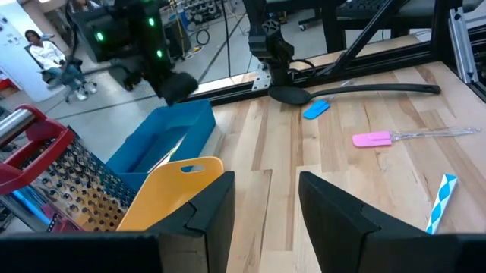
In this image, is the pink spatula at pixel (377,139) less than 70 cm from the tips of the fingers? (yes/no)
yes
